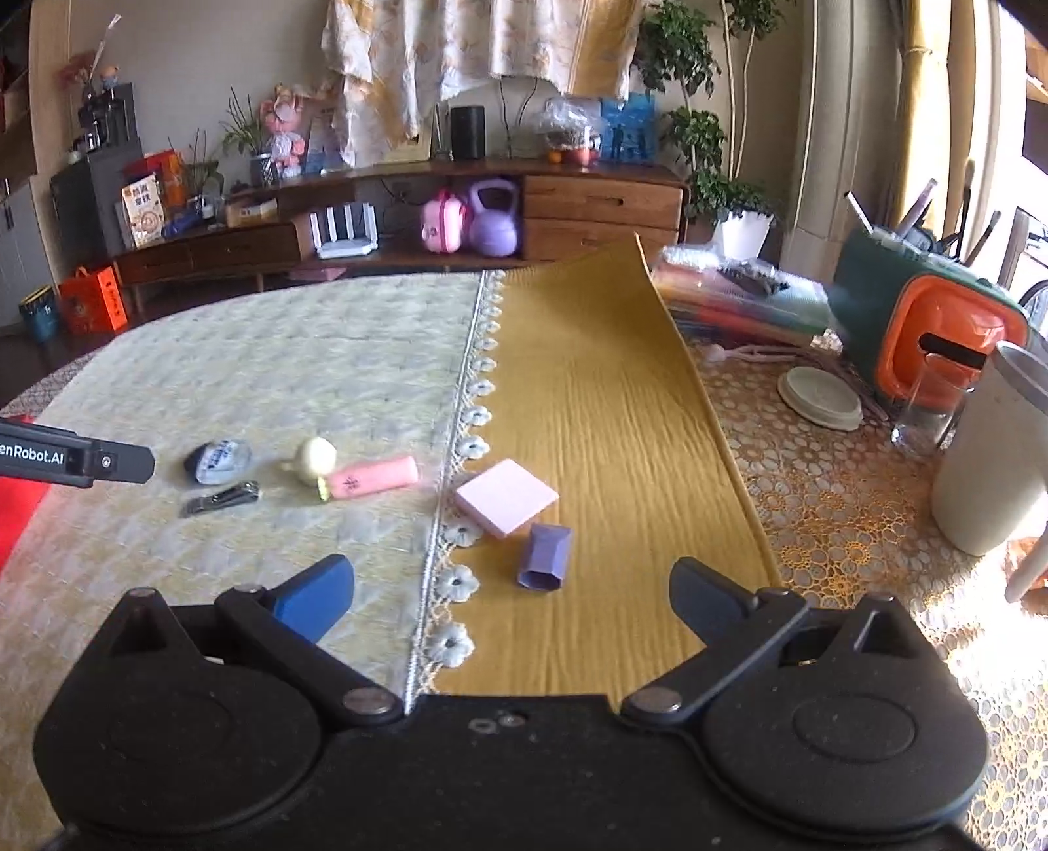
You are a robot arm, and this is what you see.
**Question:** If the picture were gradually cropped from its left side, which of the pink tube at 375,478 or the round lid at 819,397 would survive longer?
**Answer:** The round lid

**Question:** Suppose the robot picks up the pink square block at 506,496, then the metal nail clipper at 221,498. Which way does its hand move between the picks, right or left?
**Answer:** Left

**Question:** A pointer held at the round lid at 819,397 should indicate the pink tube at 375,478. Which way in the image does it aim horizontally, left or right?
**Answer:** Left

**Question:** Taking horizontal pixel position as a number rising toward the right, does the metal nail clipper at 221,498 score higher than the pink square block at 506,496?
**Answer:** No

